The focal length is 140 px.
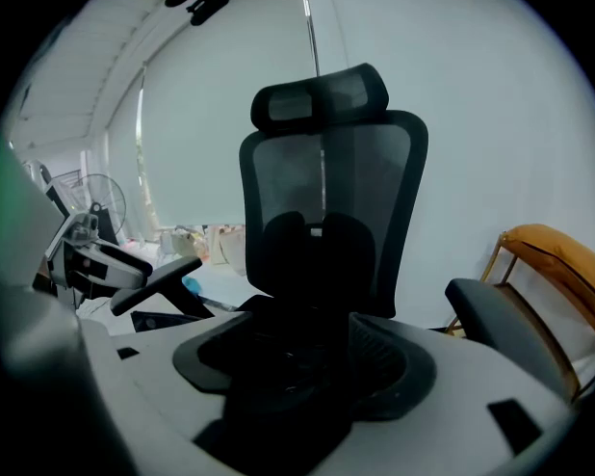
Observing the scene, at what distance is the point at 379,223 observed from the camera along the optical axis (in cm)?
32.9

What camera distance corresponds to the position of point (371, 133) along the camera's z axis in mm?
309

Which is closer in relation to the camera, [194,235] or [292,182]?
[292,182]

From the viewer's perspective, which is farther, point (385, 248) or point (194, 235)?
point (194, 235)

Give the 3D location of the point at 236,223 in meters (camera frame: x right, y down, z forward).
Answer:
(-0.420, -0.104, 0.957)

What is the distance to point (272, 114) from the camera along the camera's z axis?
37.8cm

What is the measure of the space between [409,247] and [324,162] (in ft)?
1.72

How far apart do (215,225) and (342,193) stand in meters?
0.98

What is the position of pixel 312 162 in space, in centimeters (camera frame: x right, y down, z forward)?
(4.4, -22.8, 41.0)

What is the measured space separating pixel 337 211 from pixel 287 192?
16.9 cm

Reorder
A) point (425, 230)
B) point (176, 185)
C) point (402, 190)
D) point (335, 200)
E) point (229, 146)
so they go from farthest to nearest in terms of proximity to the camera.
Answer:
point (176, 185) → point (229, 146) → point (425, 230) → point (335, 200) → point (402, 190)

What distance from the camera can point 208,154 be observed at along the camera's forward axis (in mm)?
819

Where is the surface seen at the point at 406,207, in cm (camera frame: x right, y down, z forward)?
(26.3, -7.5, 30.0)

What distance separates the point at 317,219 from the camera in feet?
1.33

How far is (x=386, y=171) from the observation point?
31.1cm

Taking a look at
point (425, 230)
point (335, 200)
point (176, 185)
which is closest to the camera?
point (335, 200)

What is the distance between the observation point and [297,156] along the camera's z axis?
42.6cm

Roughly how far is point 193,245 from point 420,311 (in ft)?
5.48

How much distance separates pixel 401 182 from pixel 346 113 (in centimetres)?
23.1

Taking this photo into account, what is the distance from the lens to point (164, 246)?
1218 millimetres

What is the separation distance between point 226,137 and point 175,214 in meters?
0.87

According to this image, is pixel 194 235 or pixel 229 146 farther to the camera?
pixel 194 235

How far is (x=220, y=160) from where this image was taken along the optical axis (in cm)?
81.2
